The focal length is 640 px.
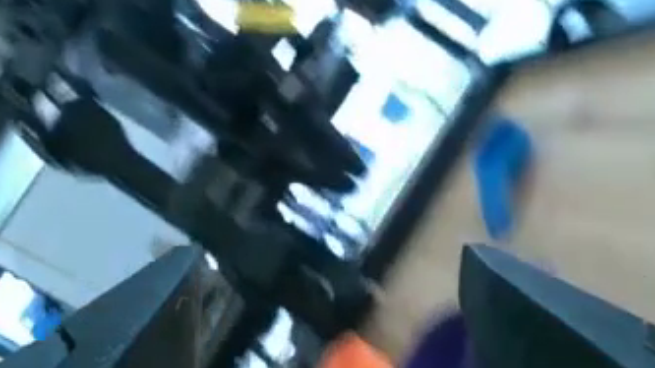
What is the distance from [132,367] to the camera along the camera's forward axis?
0.07m

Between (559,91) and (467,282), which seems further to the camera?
(559,91)

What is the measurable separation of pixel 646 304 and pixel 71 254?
8.691 feet

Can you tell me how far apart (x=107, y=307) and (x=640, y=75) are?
1.791 ft

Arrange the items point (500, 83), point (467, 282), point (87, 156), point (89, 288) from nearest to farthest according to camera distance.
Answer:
point (467, 282) → point (87, 156) → point (500, 83) → point (89, 288)

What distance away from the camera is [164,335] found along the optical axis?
0.259 feet

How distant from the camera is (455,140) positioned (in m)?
0.79

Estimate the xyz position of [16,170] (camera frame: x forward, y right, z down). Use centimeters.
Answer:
(266.5, -134.8, -5.9)

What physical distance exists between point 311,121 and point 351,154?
0.04 m

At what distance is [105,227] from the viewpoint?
2689mm

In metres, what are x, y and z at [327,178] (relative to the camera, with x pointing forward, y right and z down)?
(0.427, -0.001, -0.004)

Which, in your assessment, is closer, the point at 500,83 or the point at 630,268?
the point at 630,268

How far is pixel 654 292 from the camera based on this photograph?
38.6cm

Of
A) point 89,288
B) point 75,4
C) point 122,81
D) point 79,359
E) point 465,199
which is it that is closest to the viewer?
point 79,359

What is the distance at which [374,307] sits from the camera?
74.4 centimetres

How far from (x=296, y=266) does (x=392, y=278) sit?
116 millimetres

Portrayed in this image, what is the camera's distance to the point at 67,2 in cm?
40.3

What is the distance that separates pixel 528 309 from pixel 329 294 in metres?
0.70

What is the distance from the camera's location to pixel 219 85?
0.41m

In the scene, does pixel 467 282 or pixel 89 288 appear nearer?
pixel 467 282

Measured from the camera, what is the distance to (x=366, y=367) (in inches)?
22.60

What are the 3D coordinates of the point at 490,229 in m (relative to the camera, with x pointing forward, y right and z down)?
(0.587, 0.145, 0.040)
